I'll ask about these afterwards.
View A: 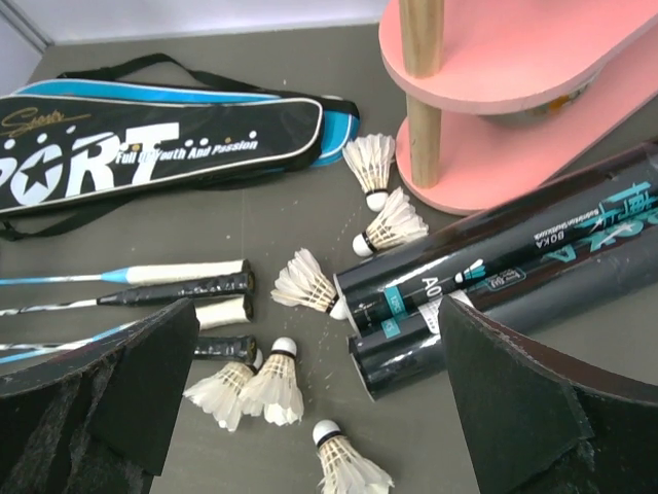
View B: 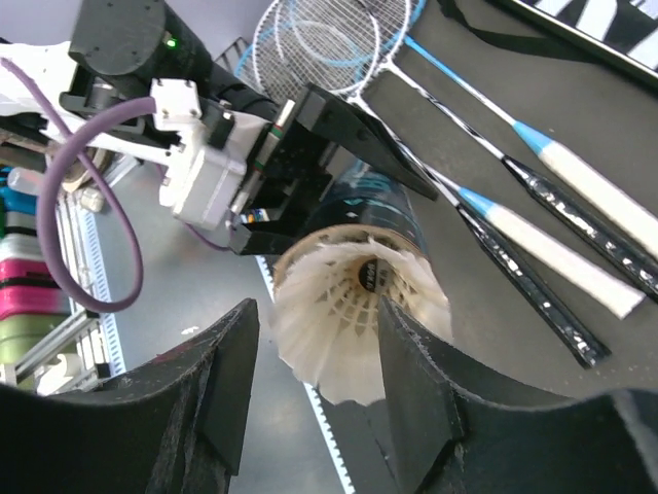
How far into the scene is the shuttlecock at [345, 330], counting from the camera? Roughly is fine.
approx. 174mm
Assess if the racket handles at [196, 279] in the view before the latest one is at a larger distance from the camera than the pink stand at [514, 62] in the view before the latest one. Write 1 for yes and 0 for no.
1
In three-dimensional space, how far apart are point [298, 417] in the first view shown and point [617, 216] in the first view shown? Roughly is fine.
approx. 357mm
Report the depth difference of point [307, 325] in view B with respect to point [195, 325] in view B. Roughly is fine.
approx. -483mm
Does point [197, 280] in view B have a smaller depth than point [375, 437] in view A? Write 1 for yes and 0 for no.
0
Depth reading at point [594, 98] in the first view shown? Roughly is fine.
approx. 455mm
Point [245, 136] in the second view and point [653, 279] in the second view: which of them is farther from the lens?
point [653, 279] in the second view
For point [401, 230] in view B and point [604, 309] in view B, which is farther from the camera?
point [604, 309] in view B
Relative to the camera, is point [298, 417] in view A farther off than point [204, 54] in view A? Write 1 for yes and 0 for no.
0
